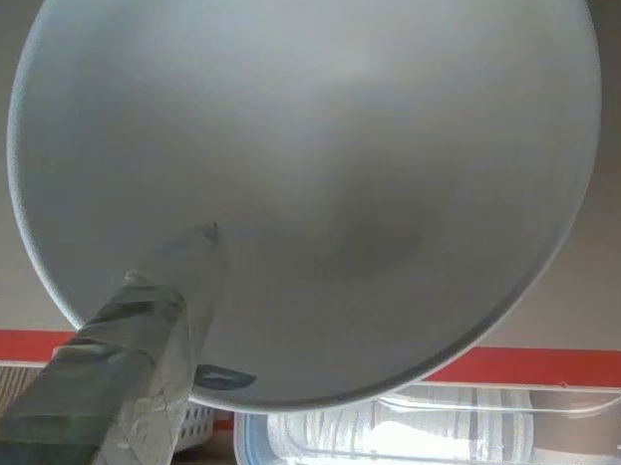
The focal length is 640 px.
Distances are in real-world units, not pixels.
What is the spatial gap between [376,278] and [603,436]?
0.240 meters

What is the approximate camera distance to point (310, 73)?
0.176m

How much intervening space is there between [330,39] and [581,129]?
78 mm

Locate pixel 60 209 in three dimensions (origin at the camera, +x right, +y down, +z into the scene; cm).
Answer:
(-5.2, -0.4, 14.5)

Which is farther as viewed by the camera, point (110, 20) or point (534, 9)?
point (110, 20)

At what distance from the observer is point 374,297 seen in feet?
0.502

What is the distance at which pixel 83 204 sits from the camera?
14.8 centimetres

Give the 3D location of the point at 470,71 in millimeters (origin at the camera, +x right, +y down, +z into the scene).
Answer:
(39, -39, 154)

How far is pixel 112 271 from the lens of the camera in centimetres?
14.5

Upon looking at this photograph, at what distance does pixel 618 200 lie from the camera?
0.547ft

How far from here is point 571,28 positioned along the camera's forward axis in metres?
0.126

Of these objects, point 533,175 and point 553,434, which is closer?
point 533,175

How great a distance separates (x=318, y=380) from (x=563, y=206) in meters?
0.056

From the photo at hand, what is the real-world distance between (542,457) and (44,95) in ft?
0.983

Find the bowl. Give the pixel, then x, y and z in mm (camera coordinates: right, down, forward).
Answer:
[304, 158], at (-1, -20, 176)

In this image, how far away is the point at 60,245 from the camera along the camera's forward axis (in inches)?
5.53

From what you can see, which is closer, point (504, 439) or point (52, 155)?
point (52, 155)

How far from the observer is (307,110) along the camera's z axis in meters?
0.177
